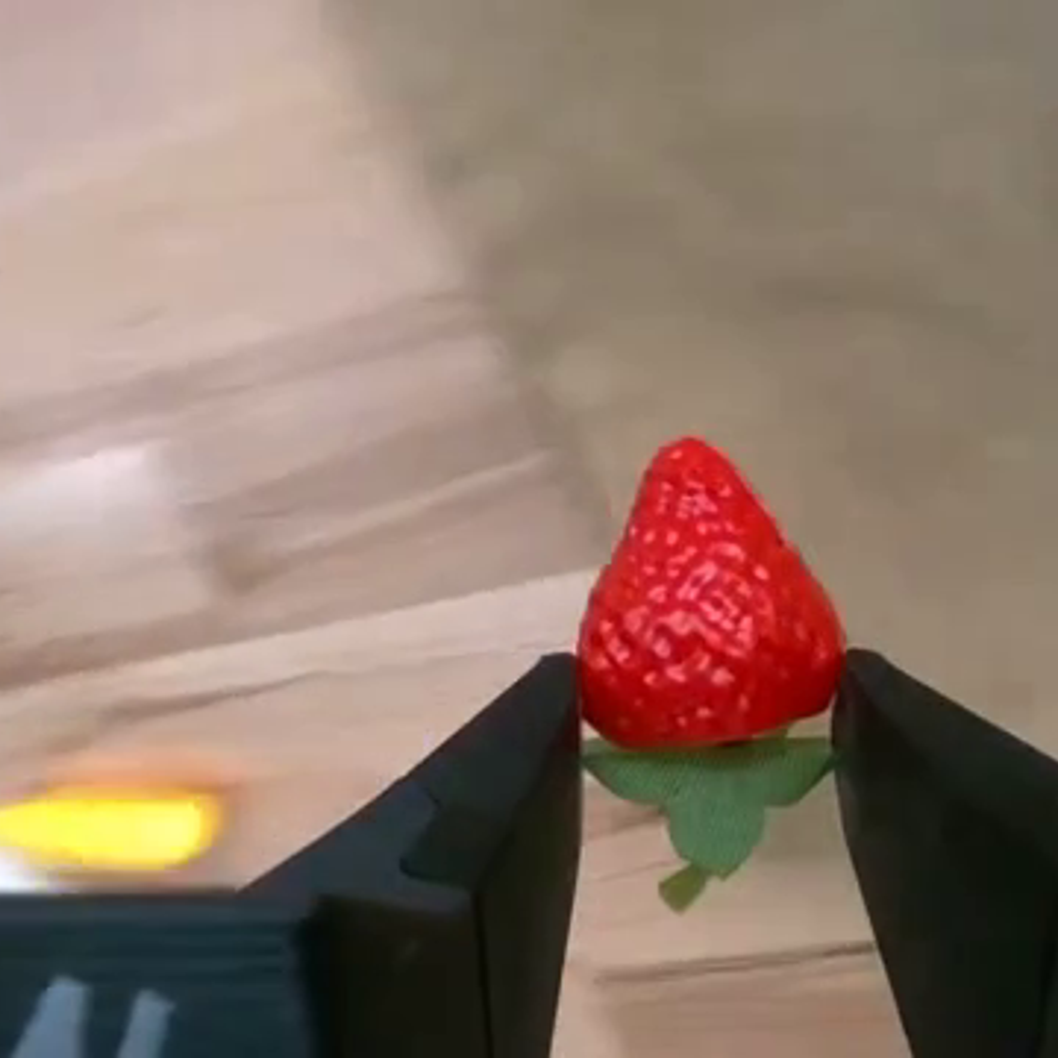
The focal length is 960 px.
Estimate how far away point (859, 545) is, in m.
0.16
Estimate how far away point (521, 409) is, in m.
0.16
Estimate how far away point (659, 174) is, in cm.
13.8
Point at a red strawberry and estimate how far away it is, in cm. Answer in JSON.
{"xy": [712, 621], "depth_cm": 9.9}
